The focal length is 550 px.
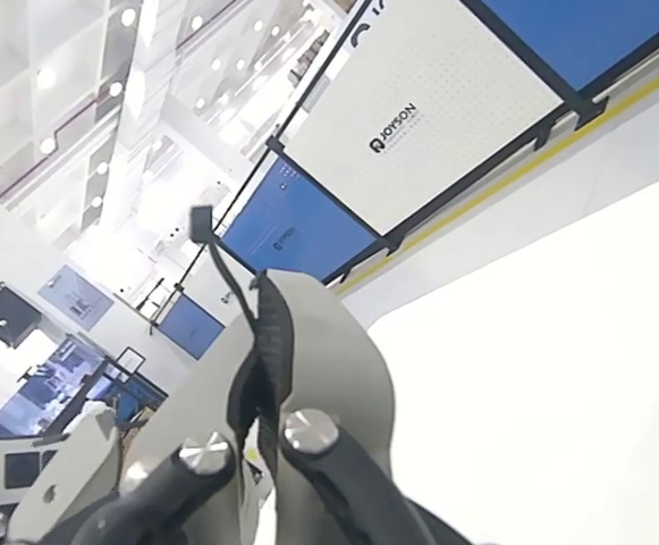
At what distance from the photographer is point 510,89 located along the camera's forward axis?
262.7 cm

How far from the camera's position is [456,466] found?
41.9 centimetres

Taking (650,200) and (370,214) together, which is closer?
(650,200)

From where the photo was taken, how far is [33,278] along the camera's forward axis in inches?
211.38

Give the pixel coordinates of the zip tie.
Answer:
(224, 270)

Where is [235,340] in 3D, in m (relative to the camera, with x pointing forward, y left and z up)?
(0.135, 0.025, -0.019)

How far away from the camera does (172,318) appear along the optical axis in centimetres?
605.8

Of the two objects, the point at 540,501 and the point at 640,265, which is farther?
the point at 640,265

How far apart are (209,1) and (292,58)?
1622mm

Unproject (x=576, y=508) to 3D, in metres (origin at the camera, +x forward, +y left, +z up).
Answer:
(0.310, -0.146, -0.142)

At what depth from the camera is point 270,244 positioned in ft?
13.610

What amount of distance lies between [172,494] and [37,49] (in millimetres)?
7471

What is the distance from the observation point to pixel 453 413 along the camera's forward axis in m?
0.475

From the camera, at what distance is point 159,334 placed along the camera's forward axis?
236.22 inches

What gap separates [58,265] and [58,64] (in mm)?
2626

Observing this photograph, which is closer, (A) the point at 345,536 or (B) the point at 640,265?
(A) the point at 345,536

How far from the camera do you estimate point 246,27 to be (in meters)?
7.866

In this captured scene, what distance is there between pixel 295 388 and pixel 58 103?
778.8 cm
